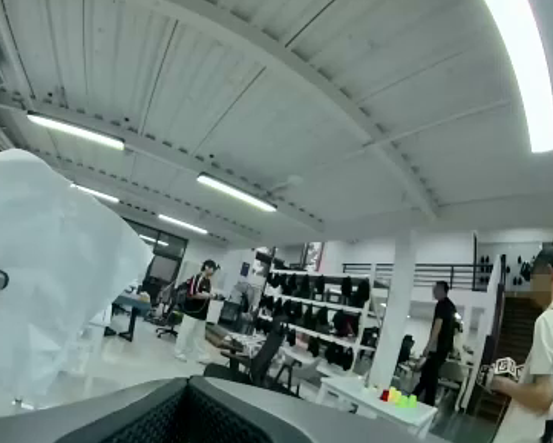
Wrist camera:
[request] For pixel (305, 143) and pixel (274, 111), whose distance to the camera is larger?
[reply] Pixel (305, 143)
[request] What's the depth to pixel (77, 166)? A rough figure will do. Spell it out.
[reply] Three hundred fifty-four centimetres
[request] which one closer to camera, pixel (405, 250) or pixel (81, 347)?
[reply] Pixel (81, 347)
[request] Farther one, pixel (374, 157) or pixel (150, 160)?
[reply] Pixel (150, 160)
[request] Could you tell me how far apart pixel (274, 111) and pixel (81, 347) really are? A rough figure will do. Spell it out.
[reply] Two hundred fifty-seven centimetres
